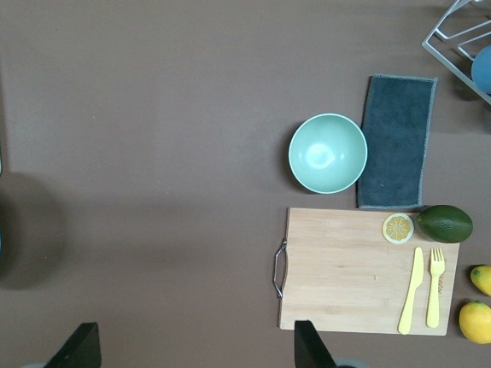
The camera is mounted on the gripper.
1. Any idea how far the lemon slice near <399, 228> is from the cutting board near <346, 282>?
Around 5.5 inches, point to point.
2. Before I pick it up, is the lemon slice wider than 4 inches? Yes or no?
No
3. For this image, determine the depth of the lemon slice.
It's about 23.9 inches away.
